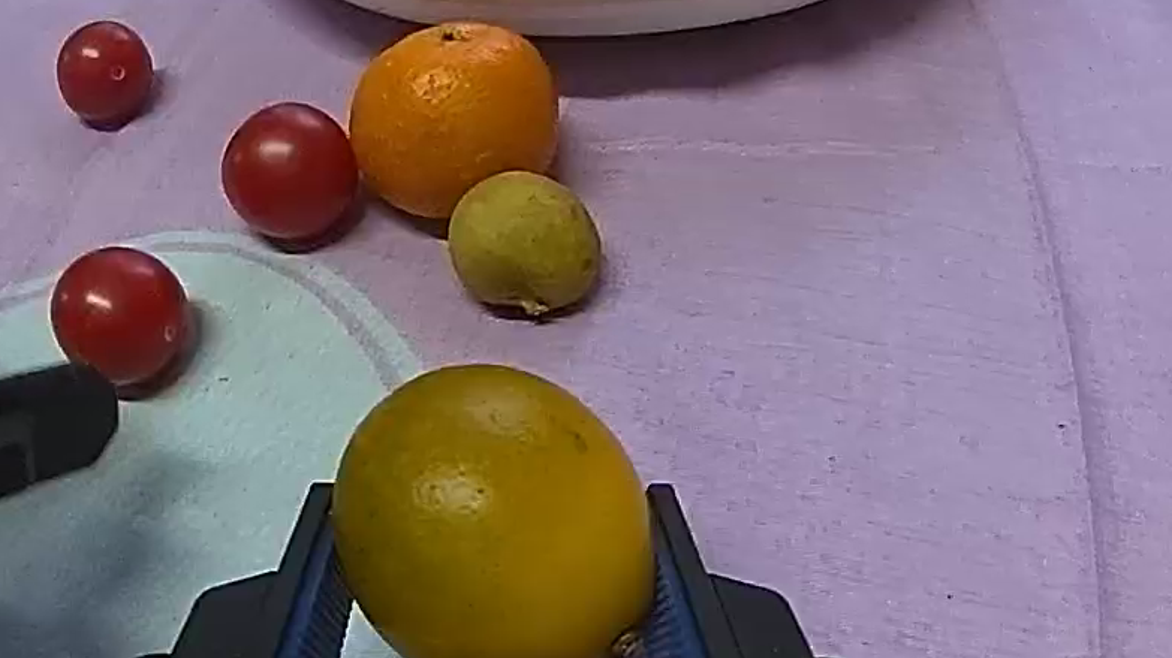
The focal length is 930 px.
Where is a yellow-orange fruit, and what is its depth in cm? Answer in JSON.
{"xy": [494, 524], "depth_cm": 9.5}
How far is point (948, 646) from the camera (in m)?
0.123
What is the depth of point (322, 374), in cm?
18.0
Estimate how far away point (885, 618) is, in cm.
12.9
